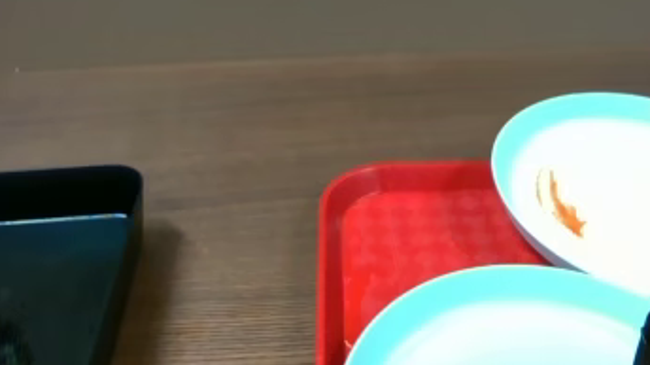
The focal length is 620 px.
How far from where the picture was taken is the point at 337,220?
387 mm

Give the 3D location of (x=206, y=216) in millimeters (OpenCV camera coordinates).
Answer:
(-76, 22, 402)

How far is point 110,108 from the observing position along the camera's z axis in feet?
1.732

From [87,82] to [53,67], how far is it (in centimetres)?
5.6

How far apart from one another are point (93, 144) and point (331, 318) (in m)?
0.264

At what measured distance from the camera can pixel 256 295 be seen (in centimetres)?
34.2

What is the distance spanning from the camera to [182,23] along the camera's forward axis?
582 millimetres

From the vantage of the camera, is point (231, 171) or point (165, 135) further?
point (165, 135)

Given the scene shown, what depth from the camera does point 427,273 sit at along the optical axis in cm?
35.0

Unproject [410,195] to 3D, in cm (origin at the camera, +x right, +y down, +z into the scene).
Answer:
(5.7, 0.8, 40.8)

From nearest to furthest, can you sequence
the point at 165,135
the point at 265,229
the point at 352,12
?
1. the point at 265,229
2. the point at 165,135
3. the point at 352,12

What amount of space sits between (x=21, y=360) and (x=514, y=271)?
266mm

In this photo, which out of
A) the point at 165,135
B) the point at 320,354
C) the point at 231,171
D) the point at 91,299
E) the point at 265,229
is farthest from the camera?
the point at 165,135

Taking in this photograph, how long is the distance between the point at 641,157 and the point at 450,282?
192 mm

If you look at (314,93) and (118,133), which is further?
(314,93)

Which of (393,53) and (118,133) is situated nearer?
(118,133)

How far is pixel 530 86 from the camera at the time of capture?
0.542 metres

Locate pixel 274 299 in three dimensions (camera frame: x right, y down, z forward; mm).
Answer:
(-27, 63, 340)

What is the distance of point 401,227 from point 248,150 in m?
0.145

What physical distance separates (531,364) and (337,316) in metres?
0.096

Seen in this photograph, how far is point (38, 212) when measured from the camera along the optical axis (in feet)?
1.267

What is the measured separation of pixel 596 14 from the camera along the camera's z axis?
1.988 feet

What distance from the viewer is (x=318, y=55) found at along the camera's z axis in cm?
60.8
